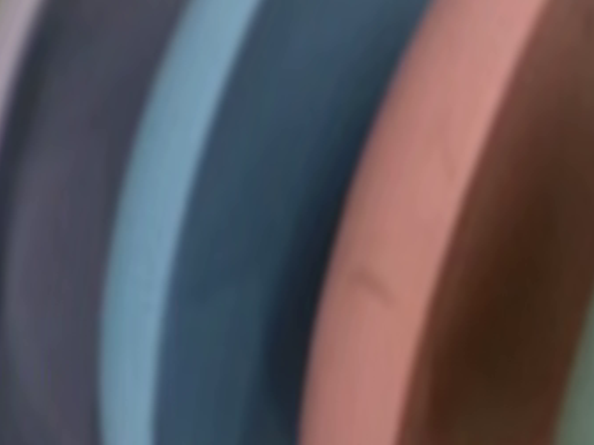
(1) What is the depth value of the pink plate seen at (434, 219) in centimetres?
Solution: 13.4
(2) What is the range offset of the spot at (46, 290) behind the spot at (156, 110) in centimetres?
Solution: 2.6
(3) Checking: how far is the spot at (331, 320) from my camera right now in centimetres?
Solution: 14.6
(4) Check whether the distance from the camera to the spot at (449, 191) exceeds 30 centimetres. (yes/no)
Solution: No.
(5) how far away is the spot at (184, 53) from the camera in this shot
I need it in centimetres.
Solution: 16.0
(6) How far back from the lens is the spot at (126, 387) in centimetres?
Solution: 16.0
(7) Report the depth value at the spot at (175, 154). I need it in centimetres.
Solution: 15.5
(8) How far does the spot at (175, 154) sit from the spot at (449, 191) in centimetres?
Solution: 4.3
